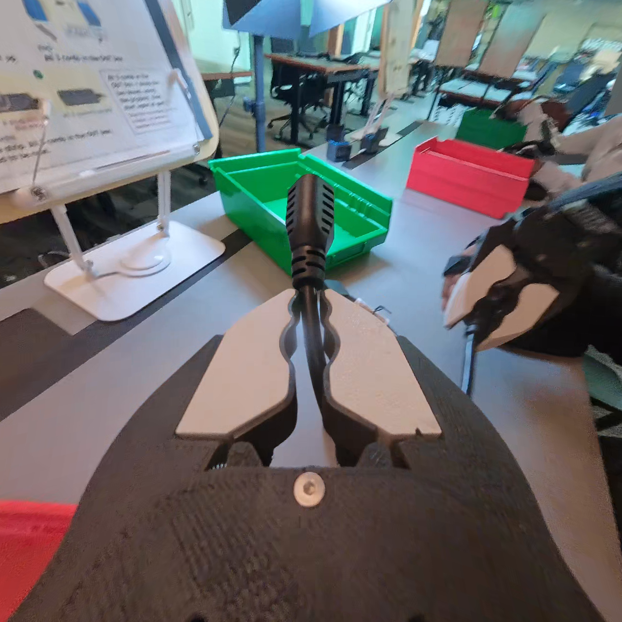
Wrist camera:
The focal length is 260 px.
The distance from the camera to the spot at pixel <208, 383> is 3 inches.
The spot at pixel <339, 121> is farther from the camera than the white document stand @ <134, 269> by 132 inches.
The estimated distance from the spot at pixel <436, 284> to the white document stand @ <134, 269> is 20 inches.
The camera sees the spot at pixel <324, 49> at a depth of 163 inches.
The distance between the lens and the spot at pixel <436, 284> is 19 inches.
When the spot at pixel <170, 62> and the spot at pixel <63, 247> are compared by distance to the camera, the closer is the spot at pixel <170, 62>.
